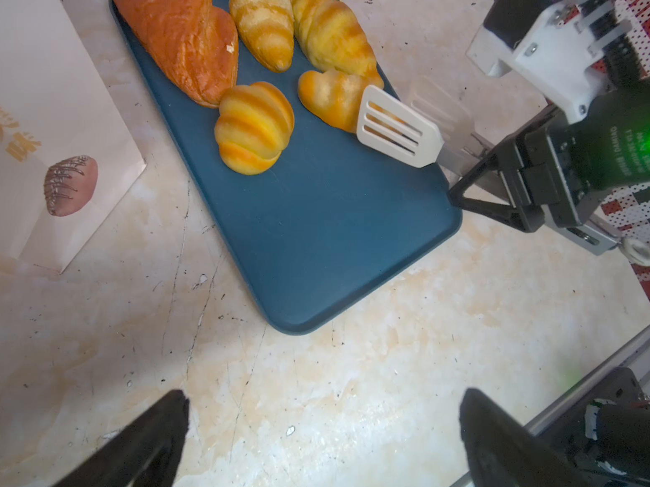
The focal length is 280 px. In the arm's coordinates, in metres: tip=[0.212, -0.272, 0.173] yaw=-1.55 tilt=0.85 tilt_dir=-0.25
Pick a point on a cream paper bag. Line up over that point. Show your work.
Cream paper bag: pixel (16, 106)
Going straight down, the gripper lands at: (263, 376)
Offset right in the picture ~ -0.140 m
Offset up in the picture ~ 0.123 m
Picture right, in the arm's axes = (cos(yaw), sin(yaw)) = (cos(-1.55), sin(-1.55)) = (0.021, -1.000)
Picture up, in the arm's axes = (-sin(yaw), cos(yaw)) = (1.000, 0.021)
Move = offset right * picture right + offset up * picture up = -0.140 * (0.021, -1.000) + 0.123 * (1.000, 0.021) = (0.120, 0.143) m
New position = tip + move = (0.212, -0.272) + (0.120, 0.143) = (0.332, -0.129) m
Distance to move = sqrt(0.120**2 + 0.143**2) = 0.187 m
Lined up before the move (within 0.02 m)? 0.187 >= 0.02, so no
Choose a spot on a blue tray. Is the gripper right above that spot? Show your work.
Blue tray: pixel (324, 224)
Going straight down, the gripper lands at: (263, 376)
Offset right in the picture ~ 0.053 m
Offset up in the picture ~ 0.136 m
Picture right, in the arm's axes = (cos(yaw), sin(yaw)) = (cos(-1.55), sin(-1.55)) = (0.021, -1.000)
Picture up, in the arm's axes = (-sin(yaw), cos(yaw)) = (1.000, 0.021)
Move = offset right * picture right + offset up * picture up = 0.053 * (0.021, -1.000) + 0.136 * (1.000, 0.021) = (0.137, -0.050) m
New position = tip + move = (0.212, -0.272) + (0.137, -0.050) = (0.349, -0.322) m
Distance to move = sqrt(0.137**2 + (-0.050)**2) = 0.146 m
Lined up (within 0.02 m)? 0.146 >= 0.02, so no
